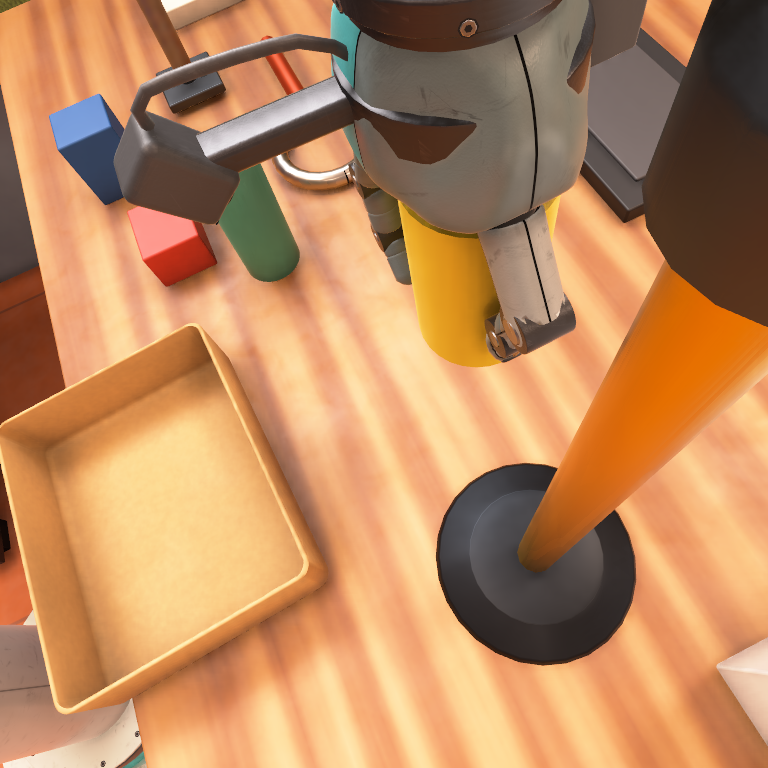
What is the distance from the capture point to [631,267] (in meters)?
0.433

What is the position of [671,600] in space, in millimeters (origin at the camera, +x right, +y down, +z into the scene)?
(173, 130, 337)

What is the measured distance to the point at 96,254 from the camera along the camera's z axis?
0.518 metres

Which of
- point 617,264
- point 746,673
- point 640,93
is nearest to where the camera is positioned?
point 746,673

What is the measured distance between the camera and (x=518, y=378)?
16.11 inches

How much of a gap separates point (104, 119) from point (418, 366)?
0.349 m

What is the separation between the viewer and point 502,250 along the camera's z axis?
6.43 inches

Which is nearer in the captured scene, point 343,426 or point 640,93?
point 343,426

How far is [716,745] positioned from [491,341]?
0.269 metres

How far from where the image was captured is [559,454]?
1.255ft

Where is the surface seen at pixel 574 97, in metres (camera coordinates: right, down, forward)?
(0.046, -0.069, 0.135)

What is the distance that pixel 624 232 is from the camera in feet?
1.465

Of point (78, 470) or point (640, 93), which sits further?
point (640, 93)

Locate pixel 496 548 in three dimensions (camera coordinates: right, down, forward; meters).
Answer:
(0.070, 0.102, 0.348)

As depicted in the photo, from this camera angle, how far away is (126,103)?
600mm

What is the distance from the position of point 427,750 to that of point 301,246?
38.1cm

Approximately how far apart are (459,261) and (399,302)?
0.860ft

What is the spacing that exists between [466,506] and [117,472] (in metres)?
0.260

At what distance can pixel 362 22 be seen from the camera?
0.117 m

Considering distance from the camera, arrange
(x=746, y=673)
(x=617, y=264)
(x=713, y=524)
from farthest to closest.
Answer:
1. (x=617, y=264)
2. (x=713, y=524)
3. (x=746, y=673)

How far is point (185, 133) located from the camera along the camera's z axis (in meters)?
0.141

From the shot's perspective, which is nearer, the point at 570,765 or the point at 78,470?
the point at 570,765

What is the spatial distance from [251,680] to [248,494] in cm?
11.8
